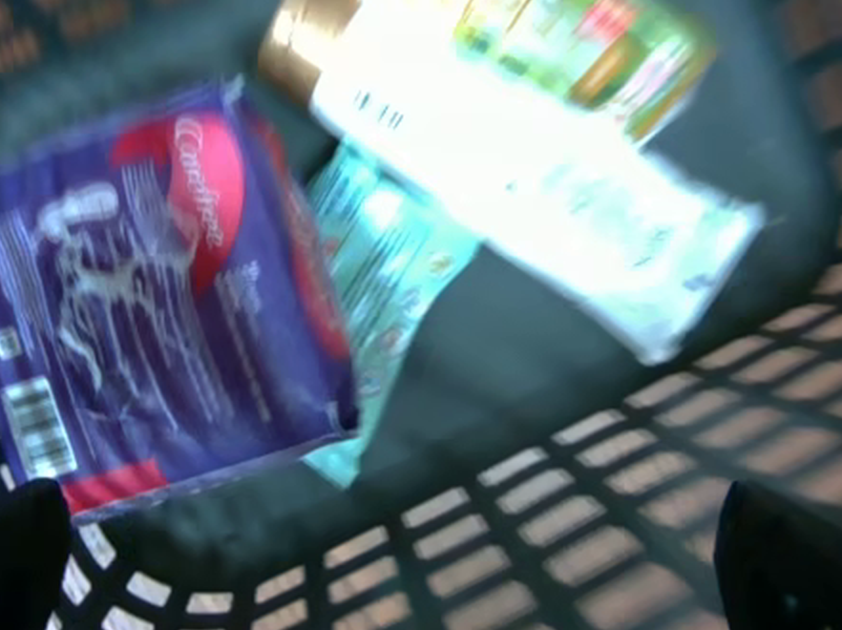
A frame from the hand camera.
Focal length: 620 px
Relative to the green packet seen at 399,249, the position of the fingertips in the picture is lower.
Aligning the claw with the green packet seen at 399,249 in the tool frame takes 0.7 centimetres right and 2.4 centimetres down.
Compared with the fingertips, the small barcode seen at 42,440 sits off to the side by 11.2 centimetres left.
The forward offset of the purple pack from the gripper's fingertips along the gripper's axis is 11.6 centimetres.
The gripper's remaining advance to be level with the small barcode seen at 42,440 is 9.2 centimetres.
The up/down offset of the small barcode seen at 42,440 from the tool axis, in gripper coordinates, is 6.1 centimetres down.
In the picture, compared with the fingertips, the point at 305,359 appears higher.
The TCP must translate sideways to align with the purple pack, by 8.2 centimetres left.
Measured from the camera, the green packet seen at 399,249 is 25.6 centimetres away.
